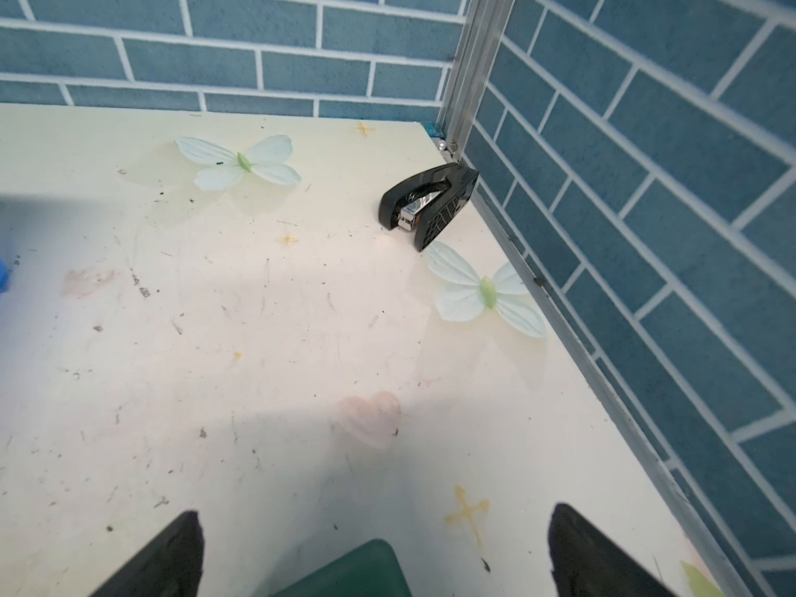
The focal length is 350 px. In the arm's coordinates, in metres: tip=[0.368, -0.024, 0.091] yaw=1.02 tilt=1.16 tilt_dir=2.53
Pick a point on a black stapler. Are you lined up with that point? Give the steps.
Black stapler: at (427, 205)
Spot straight below the gripper: (337, 557)
Error right in the image ≈ 0.064 m
Error up in the image ≈ 0.235 m
Image right, in the arm's axes = (cos(yaw), sin(yaw)) = (cos(1.02), sin(1.02)) = (0.523, 0.852)
Image up, in the arm's axes = (-sin(yaw), cos(yaw)) = (-0.852, 0.523)
Move = error right × image right + error up × image up = 0.064 × (0.523, 0.852) + 0.235 × (-0.852, 0.523) = (-0.167, 0.177) m
Goal = tip + move = (0.368, -0.024) + (-0.167, 0.177) = (0.201, 0.153) m
Distance to move = √((-0.167)² + 0.177²) = 0.243 m
Lined up (within 0.02 m)? 0.243 ≥ 0.02, so no
